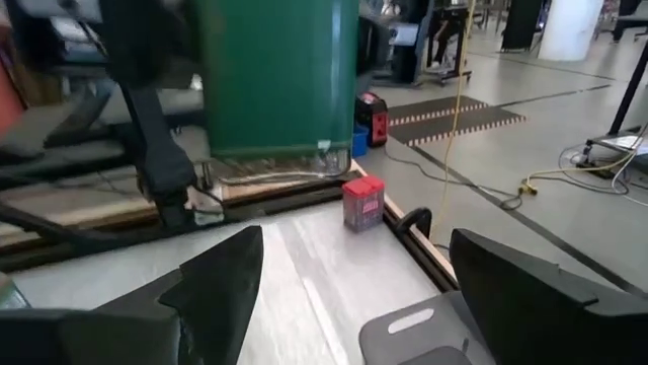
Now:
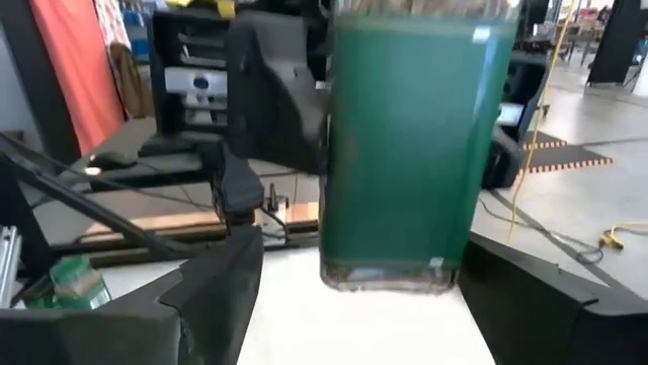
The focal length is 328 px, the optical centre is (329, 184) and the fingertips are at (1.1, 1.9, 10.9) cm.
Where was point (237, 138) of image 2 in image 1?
[120, 68]
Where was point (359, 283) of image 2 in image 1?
[253, 176]
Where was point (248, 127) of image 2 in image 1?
[128, 53]
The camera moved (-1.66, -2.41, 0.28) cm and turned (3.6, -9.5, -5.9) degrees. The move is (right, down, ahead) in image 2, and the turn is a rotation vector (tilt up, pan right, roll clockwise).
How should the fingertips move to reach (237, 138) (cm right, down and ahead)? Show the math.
Match in image 1: (120, 68)
Lens distortion: small
With the camera's turn undone = (120, 68) rotated by (-3.6, 9.5, 5.9) degrees = (203, 83)
Shift in y = 83 − 138 = -55 px
Pixels from centre = 83 − 184 = -101 px
Depth = (focal length × move down − pixels from centre × move ahead) / shift = (328 × (-2.41) − (-101) × 0.28) / (-55) = (-790.48 − (-28.28)) / (-55) = -762.2 / (-55) = 13.9 cm
Right of the camera = (x − centre x) × depth / focal length = (237 − 329) × 13.9 / 328 = -3.9 cm
Down from the camera = (y − centre y) × depth / focal length = (138 − 184) × 13.9 / 328 = -1.9 cm
From the fingertips = (right, down, depth) − fingertips = (-3.9, -1.9, 13.9) − (1.1, 1.9, 10.9) = (-5.0, -3.8, 3.0) cm
Between the fingers? no
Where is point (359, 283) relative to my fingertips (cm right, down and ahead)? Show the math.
Match in image 1: (253, 176)
Lens distortion: small
With the camera's turn undone = (253, 176) rotated by (-3.6, 9.5, 5.9) degrees = (309, 192)
Shift in y = 192 − 283 = -91 px
Pixels from centre = 192 − 184 = 8 px
Depth = (focal length × move down − pixels from centre × move ahead) / shift = (328 × (-2.41) − 8 × 0.28) / (-91) = (-790.48 − 2.24) / (-91) = -792.72 / (-91) = 8.7 cm
Right of the camera = (x − centre x) × depth / focal length = (359 − 329) × 8.7 / 328 = 0.8 cm
Down from the camera = (y − centre y) × depth / focal length = (283 − 184) × 8.7 / 328 = 2.6 cm
From the fingertips = (right, down, depth) − fingertips = (0.8, 2.6, 8.7) − (1.1, 1.9, 10.9) = (-0.3, 0.7, -2.2) cm
Between the fingers? yes
